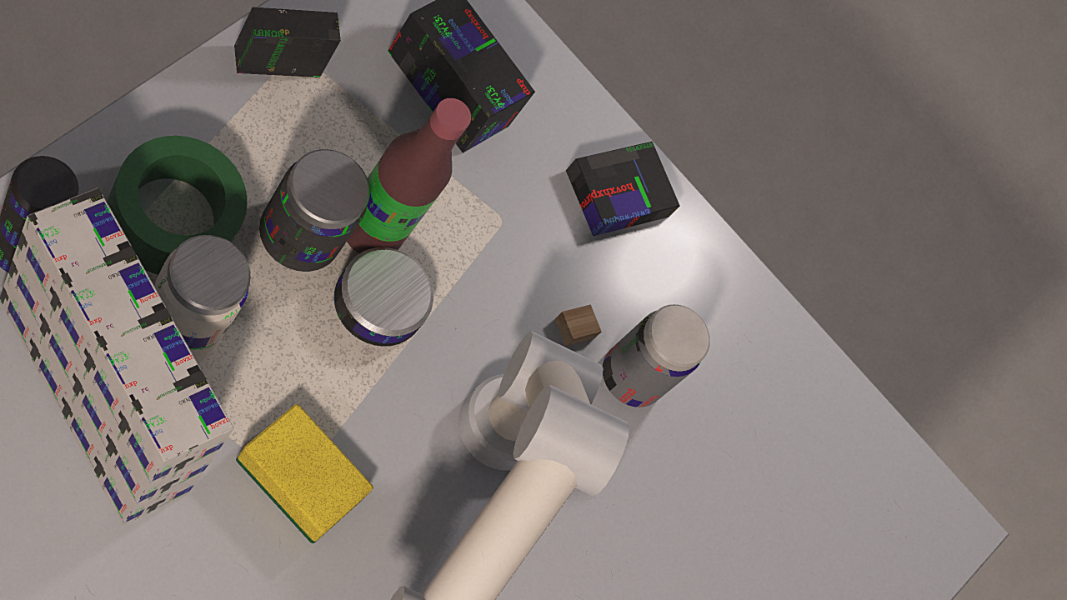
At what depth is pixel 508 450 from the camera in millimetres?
1767

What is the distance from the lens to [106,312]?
5.027ft

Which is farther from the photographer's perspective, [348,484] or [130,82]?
[130,82]

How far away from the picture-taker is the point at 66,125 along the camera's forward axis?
281.1 centimetres

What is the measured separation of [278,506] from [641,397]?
0.353 m

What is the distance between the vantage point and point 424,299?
5.884ft

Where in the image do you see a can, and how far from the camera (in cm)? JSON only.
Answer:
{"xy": [383, 297], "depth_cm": 178.0}

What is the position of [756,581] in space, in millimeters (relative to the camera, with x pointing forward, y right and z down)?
(1846, 205, 258)

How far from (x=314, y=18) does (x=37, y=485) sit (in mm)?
489

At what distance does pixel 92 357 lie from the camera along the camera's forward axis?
154.5 cm

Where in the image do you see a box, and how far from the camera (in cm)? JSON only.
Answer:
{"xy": [461, 67], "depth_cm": 185.4}

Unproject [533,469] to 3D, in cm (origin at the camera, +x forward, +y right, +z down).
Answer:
(151.2, 0.0, 12.7)

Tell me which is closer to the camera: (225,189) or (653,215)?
(225,189)

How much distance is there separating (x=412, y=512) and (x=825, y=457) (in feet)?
1.389

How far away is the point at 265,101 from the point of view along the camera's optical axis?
6.077 feet

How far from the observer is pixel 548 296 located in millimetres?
1882

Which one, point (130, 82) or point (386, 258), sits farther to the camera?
point (130, 82)

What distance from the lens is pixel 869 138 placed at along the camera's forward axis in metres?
3.318

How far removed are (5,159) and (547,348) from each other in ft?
4.348
